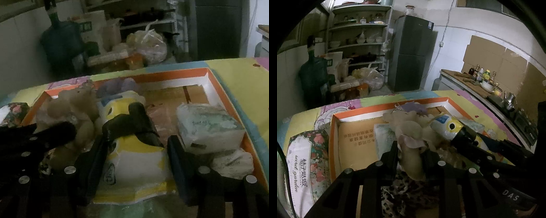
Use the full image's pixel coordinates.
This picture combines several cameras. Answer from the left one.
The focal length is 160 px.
So how far away from us is the yellow-and-white soft pack located at (139, 161) in this picture? Use a full sentence. -> The photo places the yellow-and-white soft pack located at (139, 161) at a depth of 3.8in.
Give me the range from the camera to the plush toy located at (73, 103). Use a full sentence. -> The z-distance from the camera to the plush toy located at (73, 103) is 6.4in.
Range to the tissue pack located at (209, 127)? Use a full sentence. -> The camera is separated from the tissue pack located at (209, 127) by 5.2in.
